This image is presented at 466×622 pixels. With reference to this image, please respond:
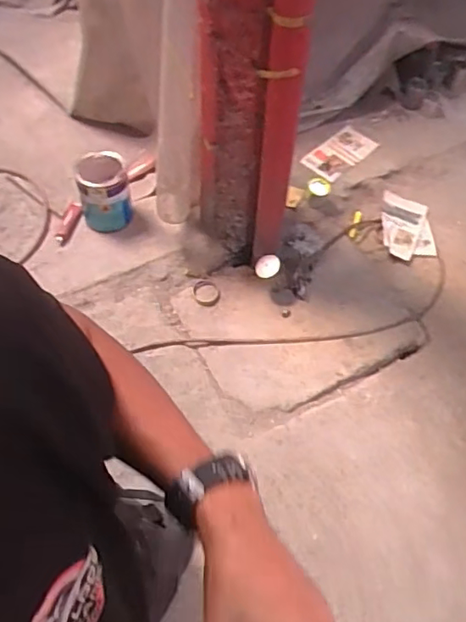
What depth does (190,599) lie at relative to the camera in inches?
52.65

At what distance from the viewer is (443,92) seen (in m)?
2.129

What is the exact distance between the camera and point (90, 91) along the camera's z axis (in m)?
1.663

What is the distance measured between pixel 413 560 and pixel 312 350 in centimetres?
59.5

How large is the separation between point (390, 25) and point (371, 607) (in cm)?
166.7

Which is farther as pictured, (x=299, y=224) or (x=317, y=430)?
(x=299, y=224)

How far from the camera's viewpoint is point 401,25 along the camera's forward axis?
1791mm

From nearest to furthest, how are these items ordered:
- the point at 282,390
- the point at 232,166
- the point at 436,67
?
the point at 232,166, the point at 282,390, the point at 436,67

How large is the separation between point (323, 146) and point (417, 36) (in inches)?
17.25

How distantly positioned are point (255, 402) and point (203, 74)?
0.826 metres

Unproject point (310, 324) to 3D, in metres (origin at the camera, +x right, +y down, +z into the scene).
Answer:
(0.226, 0.041, 1.662)

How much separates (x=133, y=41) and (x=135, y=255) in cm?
57.1

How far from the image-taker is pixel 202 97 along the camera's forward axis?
4.326 ft

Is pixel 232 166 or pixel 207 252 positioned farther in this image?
pixel 207 252

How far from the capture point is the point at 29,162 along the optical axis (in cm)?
166.0

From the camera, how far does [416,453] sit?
1506mm

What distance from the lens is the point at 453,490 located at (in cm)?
146.3

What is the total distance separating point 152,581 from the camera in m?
0.694

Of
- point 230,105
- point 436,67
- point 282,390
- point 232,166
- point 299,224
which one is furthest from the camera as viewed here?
point 436,67

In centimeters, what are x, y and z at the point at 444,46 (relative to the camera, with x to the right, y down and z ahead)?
(76.0, -95.1, 206.2)

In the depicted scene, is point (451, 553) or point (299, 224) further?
point (299, 224)

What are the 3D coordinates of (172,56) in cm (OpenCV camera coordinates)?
(-14.1, -59.2, 134.0)

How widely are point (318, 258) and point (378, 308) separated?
24.4 centimetres
